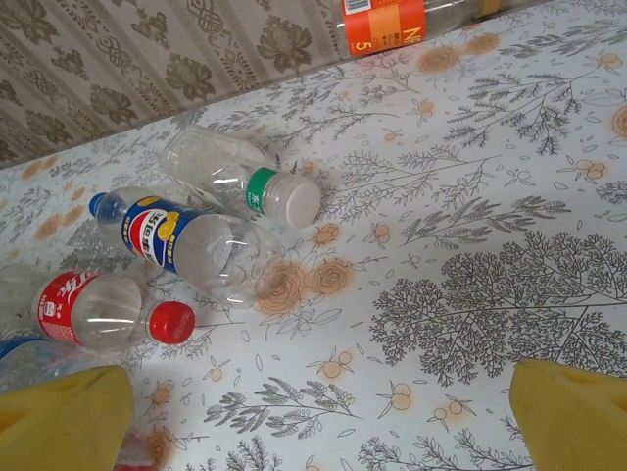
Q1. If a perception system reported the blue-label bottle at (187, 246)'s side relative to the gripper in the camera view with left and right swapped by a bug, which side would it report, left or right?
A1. right

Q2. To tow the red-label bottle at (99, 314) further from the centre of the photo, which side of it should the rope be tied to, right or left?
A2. left

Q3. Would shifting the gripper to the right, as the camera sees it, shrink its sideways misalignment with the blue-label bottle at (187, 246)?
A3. no

